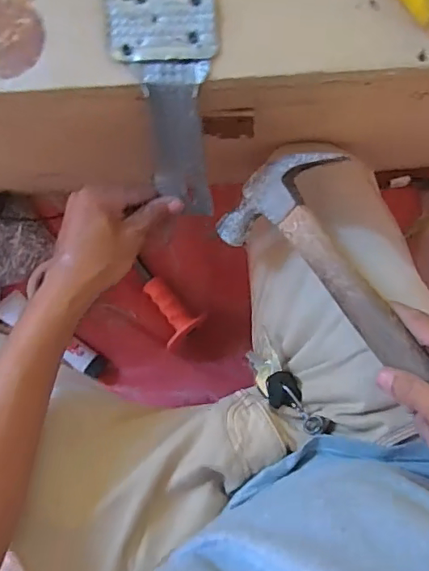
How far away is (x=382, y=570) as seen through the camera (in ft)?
0.858

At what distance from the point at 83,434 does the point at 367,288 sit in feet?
0.870

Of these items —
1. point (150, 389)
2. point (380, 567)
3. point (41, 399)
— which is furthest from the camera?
point (150, 389)

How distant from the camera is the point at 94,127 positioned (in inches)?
15.77

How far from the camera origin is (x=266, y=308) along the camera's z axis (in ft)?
1.706

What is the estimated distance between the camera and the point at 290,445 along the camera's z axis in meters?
0.455

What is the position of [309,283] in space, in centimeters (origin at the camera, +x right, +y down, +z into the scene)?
(9.1, -0.3, 48.1)

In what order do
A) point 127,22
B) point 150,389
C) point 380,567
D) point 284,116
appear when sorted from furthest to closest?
point 150,389
point 284,116
point 127,22
point 380,567

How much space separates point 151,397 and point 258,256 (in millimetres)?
340

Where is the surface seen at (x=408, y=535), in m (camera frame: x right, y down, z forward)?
(0.107, 0.136, 0.286)

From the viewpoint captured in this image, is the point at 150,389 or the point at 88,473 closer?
the point at 88,473

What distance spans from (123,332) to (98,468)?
324mm

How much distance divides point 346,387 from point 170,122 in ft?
0.877

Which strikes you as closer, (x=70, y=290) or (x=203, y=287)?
(x=70, y=290)

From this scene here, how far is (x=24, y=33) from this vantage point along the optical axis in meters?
0.371

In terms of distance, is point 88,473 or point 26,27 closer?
point 26,27

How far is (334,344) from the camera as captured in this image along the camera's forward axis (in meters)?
0.462

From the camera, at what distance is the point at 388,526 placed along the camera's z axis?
0.973 feet

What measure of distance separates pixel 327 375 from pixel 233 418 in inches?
3.61

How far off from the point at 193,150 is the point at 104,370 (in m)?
0.453

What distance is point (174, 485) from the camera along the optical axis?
1.437 feet

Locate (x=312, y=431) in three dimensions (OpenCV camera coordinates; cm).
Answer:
(8.8, 12.8, 46.5)

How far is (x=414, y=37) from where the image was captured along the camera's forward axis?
350 millimetres
